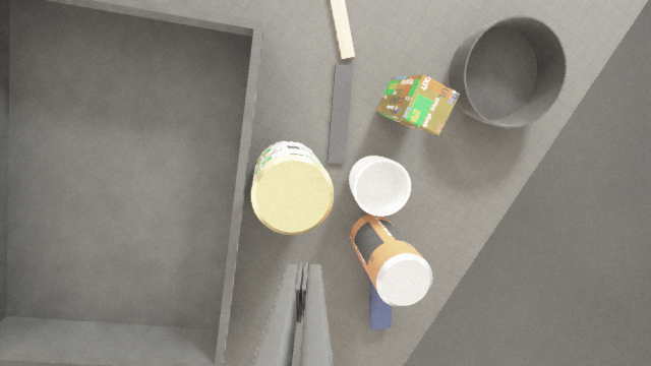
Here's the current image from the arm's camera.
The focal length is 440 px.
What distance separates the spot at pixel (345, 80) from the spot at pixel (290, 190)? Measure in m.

0.158

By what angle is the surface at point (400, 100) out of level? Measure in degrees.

90

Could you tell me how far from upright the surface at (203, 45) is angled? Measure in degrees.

90

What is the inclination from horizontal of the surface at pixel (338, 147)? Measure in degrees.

0

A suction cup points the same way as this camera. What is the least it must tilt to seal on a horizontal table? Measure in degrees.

15

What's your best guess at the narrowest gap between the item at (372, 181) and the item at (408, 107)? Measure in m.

0.040

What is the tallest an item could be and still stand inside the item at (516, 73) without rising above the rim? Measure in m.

0.044

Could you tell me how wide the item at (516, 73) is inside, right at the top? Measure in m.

0.110

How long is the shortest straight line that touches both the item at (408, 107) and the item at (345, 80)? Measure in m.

0.030

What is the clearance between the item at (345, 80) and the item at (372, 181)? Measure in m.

0.011

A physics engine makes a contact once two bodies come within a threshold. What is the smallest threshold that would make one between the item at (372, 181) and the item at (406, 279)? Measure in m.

0.011

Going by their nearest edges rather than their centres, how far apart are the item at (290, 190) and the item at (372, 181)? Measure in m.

0.031

